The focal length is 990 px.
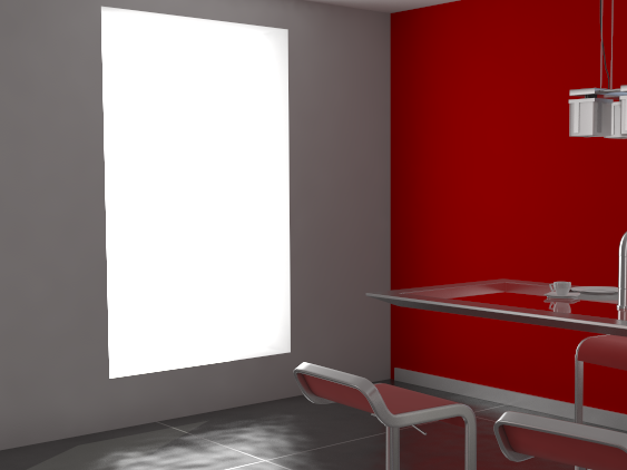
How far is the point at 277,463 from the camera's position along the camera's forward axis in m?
4.99

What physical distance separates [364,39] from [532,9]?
1.30 meters

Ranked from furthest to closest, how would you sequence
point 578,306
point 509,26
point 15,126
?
point 509,26, point 15,126, point 578,306

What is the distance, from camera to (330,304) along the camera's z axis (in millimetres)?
6720

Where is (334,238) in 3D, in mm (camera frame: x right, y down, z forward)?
(146, 27, 6721)

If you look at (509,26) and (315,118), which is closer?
(509,26)

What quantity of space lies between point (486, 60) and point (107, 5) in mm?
2351

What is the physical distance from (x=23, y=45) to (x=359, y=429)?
2795mm

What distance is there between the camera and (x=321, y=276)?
6662mm

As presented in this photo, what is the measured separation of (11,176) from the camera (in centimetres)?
532

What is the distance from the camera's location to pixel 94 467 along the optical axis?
16.4ft

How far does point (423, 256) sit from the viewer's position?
6784 mm

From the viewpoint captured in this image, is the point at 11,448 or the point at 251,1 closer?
the point at 11,448

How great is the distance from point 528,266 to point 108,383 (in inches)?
103

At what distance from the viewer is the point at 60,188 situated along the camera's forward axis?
5.49m

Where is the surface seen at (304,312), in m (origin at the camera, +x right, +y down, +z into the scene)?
(-0.06, 0.52, 6.58)

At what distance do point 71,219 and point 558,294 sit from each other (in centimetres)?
299

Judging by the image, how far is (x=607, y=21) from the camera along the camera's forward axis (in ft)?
18.2

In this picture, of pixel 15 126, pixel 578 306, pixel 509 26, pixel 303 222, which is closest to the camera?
pixel 578 306

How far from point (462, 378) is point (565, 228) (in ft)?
4.32

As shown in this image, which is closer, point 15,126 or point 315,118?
point 15,126

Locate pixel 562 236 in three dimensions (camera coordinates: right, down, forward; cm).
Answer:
(150, 1, 585)

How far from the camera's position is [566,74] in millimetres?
5794
